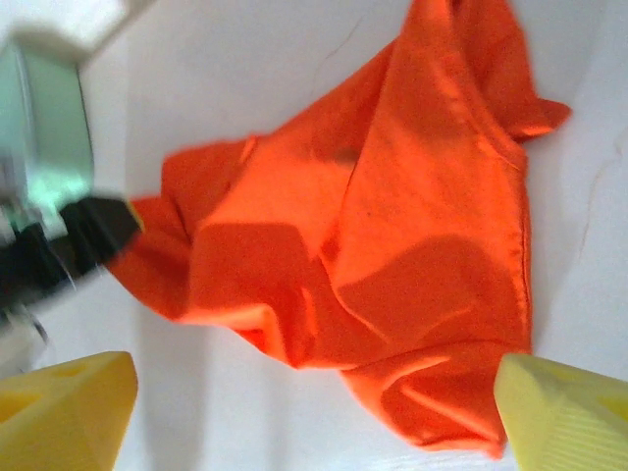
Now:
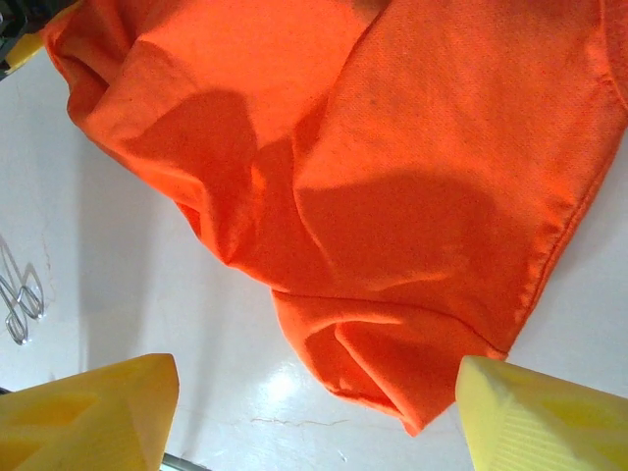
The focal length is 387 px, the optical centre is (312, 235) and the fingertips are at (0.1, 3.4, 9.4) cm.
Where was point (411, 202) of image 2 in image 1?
[419, 268]
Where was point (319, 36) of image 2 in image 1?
[320, 187]
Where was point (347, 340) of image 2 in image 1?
[414, 388]
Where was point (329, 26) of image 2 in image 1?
[325, 179]
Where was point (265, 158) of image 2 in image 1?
[305, 277]
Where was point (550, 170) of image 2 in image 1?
[495, 216]
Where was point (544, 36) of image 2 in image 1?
[452, 147]
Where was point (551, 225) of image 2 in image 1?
[514, 249]
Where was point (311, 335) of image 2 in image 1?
[383, 393]
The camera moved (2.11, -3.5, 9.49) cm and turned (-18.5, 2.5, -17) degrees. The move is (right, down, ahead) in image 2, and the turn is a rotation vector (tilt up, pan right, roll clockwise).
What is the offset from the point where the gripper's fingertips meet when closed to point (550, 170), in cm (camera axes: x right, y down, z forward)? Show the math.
Match in image 1: (495, 216)
Lens distortion: small
With the camera's turn undone = (495, 216) rotated by (18.5, -2.5, 17) degrees = (499, 143)
Disparity in x = 499 - 550 = -51 px
Pixels from centre = 499 - 312 = 187 px
Depth = (focal length × move right - pixels from centre × move ahead) / disparity = (387 × 2.11 - 187 × 9.49) / (-51) = (816.57 - 1774.63) / (-51) = -958.06 / (-51) = 18.8 cm
Right of the camera ≈ 11.8 cm
Down from the camera ≈ -3.2 cm
From the fingertips = (right, down, depth) - fingertips = (11.8, -3.2, 18.8) - (0.1, 3.4, 9.4) = (11.7, -6.6, 9.4) cm
If I closed now, would that point be between the fingertips? no
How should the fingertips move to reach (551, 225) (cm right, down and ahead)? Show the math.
Match in image 1: (514, 249)
Lens distortion: small
With the camera's turn undone = (514, 249) rotated by (18.5, -2.5, 17) degrees = (502, 181)
Disparity in x = 502 - 551 = -49 px
Pixels from centre = 502 - 312 = 190 px
Depth = (focal length × move right - pixels from centre × move ahead) / disparity = (387 × 2.11 - 190 × 9.49) / (-49) = (816.57 - 1803.1) / (-49) = -986.53 / (-49) = 20.1 cm
Right of the camera ≈ 12.6 cm
Down from the camera ≈ -0.5 cm
From the fingertips = (right, down, depth) - fingertips = (12.6, -0.5, 20.1) - (0.1, 3.4, 9.4) = (12.5, -3.9, 10.7) cm
If I closed now, would that point be between the fingertips? no
